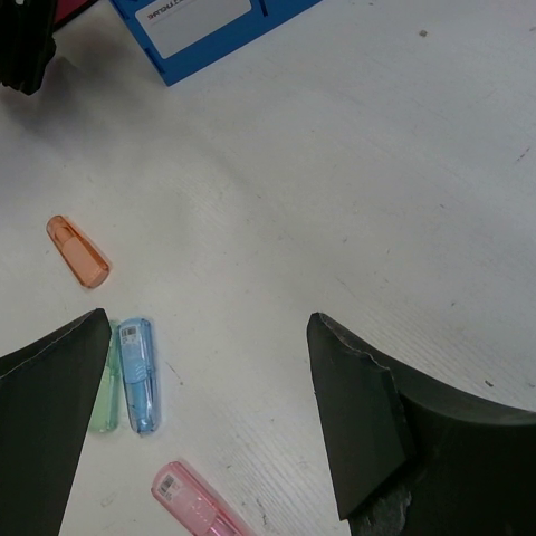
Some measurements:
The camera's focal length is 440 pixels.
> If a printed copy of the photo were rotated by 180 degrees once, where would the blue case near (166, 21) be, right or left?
Right.
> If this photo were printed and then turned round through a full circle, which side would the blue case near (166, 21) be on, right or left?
Left.
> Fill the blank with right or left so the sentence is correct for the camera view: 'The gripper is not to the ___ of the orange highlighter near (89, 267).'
Left.
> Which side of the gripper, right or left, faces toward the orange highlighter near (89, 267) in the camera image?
Left.
